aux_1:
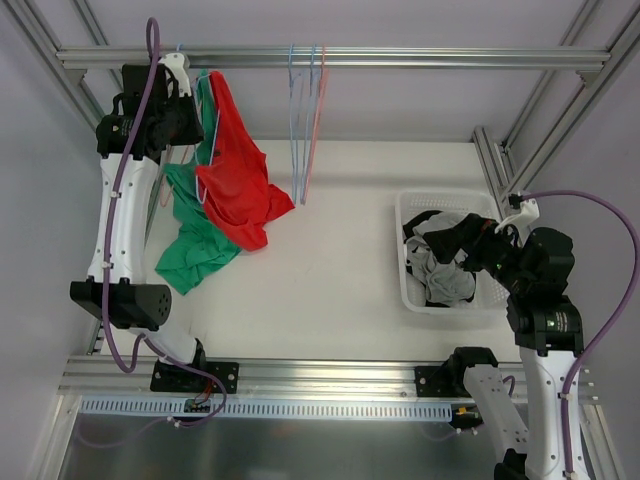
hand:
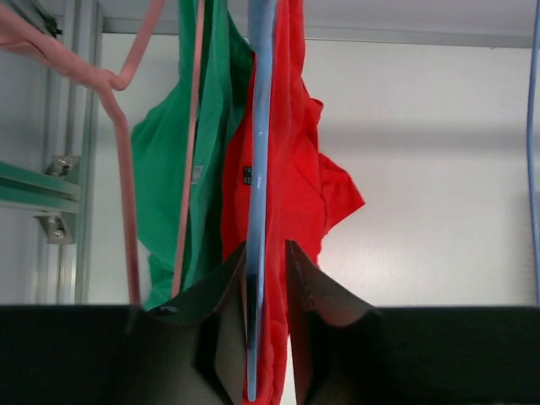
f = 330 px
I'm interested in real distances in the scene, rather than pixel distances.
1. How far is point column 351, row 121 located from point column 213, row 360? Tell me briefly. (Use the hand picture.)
About 0.522 m.
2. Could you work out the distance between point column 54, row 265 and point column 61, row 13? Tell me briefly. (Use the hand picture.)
Around 0.387 m.
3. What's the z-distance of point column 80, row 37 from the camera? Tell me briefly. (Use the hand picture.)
Roughly 0.479 m.
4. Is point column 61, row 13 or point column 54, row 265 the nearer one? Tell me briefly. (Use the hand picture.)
Point column 54, row 265, by the look of it.
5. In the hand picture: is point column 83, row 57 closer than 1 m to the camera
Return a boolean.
True
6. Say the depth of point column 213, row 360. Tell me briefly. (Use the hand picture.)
I'd say 0.056 m.
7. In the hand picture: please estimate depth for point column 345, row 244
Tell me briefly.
About 0.511 m from the camera.
